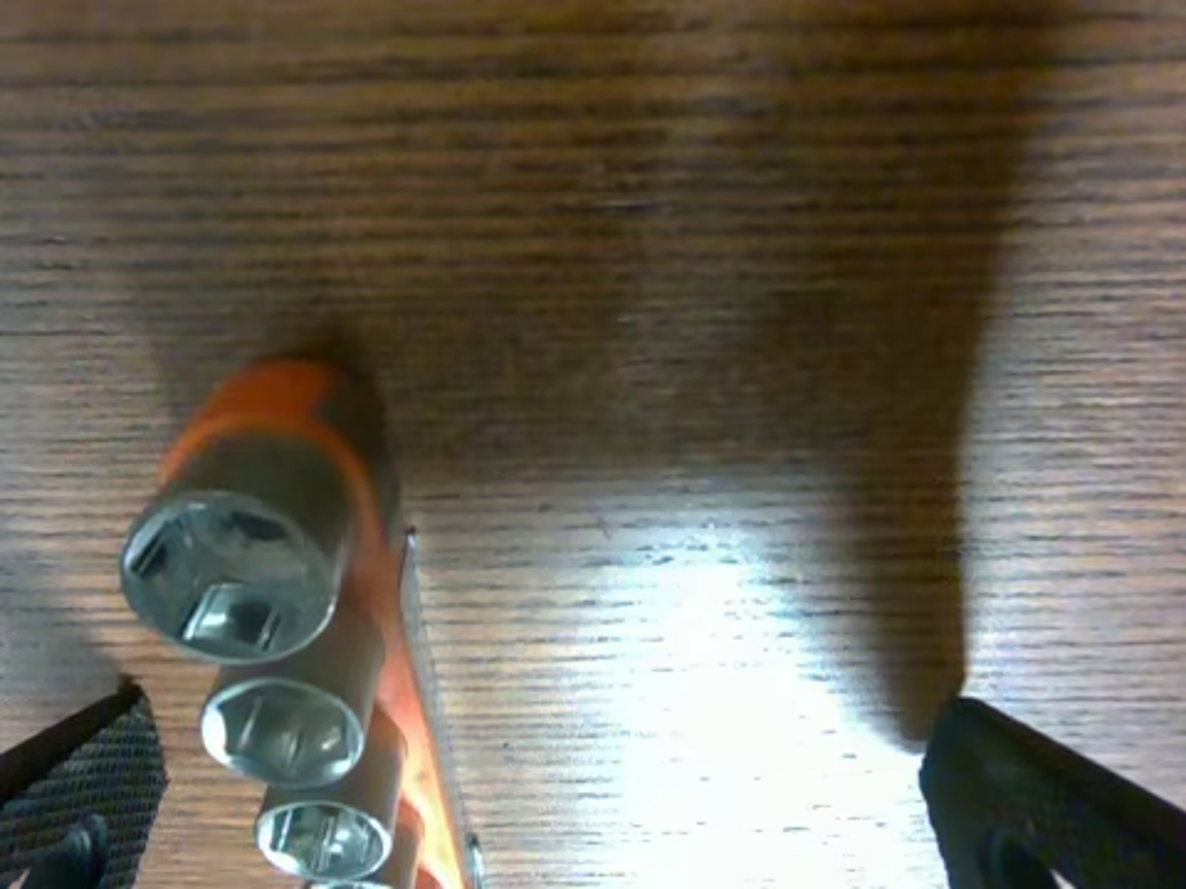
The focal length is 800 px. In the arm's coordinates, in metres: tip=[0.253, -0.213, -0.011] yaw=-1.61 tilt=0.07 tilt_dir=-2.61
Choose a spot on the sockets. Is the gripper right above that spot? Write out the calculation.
Sockets: pixel (282, 667)
Going straight down, the gripper lands at: (529, 722)
Error right in the picture: about -0.020 m
Error up in the picture: about 0.029 m
Picture right, in the arm's axes = (cos(yaw), sin(yaw)) = (cos(-1.61), sin(-1.61)) = (-0.039, -0.999)
Picture up, in the arm's axes = (-sin(yaw), cos(yaw)) = (0.999, -0.039)
Move = error right * picture right + error up * picture up = -0.020 * (-0.039, -0.999) + 0.029 * (0.999, -0.039) = (0.030, 0.019) m
Target = tip + move = (0.253, -0.213) + (0.030, 0.019) = (0.283, -0.194) m
Length of the move = sqrt(0.030^2 + 0.019^2) = 0.036 m
Lined up (within 0.02 m)? 0.036 >= 0.02, so no
